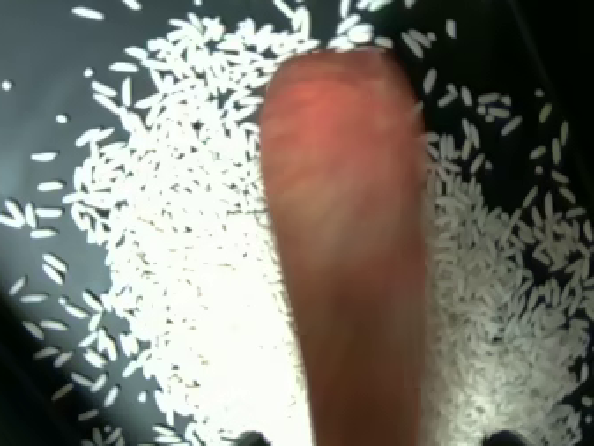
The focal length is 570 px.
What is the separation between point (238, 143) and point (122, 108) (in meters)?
0.030

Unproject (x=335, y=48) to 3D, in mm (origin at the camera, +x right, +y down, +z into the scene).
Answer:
(10, -44, 149)

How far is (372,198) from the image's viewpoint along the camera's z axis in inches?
5.16

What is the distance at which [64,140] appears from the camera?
0.154m

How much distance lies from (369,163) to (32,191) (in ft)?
0.288

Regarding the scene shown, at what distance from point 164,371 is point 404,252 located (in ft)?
0.256

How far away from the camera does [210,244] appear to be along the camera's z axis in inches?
6.27

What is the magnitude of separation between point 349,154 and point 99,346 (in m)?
0.090

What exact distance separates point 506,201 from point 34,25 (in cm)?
12.8

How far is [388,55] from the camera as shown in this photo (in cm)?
14.8

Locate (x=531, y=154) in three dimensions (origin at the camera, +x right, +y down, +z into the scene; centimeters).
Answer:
(6.6, -1.9, 15.4)

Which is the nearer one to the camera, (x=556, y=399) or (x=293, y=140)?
(x=293, y=140)

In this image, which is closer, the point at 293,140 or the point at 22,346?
the point at 293,140

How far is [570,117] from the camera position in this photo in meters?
0.151

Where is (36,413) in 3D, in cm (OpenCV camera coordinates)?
(-7.2, 5.3, 16.7)

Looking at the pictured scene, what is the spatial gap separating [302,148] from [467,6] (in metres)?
0.060

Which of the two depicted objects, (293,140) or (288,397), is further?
(288,397)

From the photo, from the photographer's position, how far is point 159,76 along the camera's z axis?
0.495ft

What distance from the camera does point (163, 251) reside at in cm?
16.0

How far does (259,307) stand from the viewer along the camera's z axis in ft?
0.534

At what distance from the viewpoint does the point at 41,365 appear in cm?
16.6
